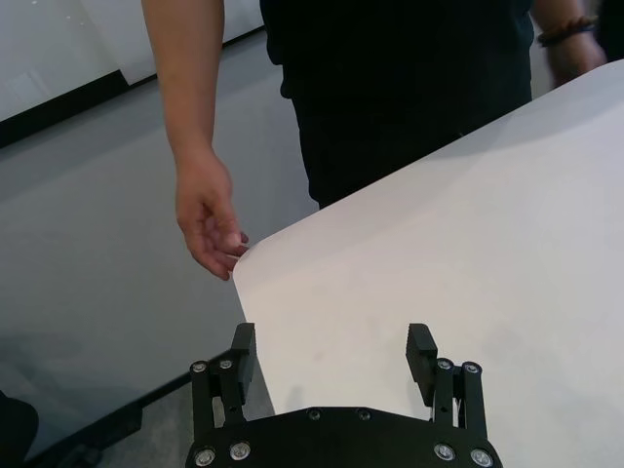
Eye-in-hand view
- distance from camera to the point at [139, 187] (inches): 45.0
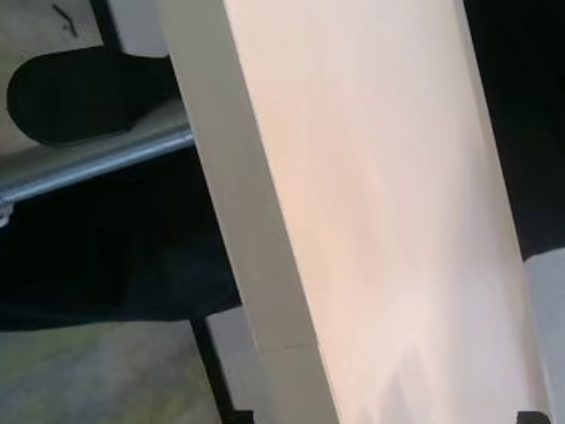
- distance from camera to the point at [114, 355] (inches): 46.9
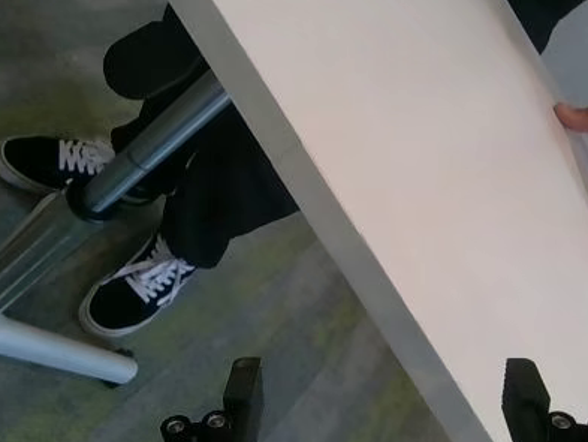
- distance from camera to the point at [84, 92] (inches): 45.6
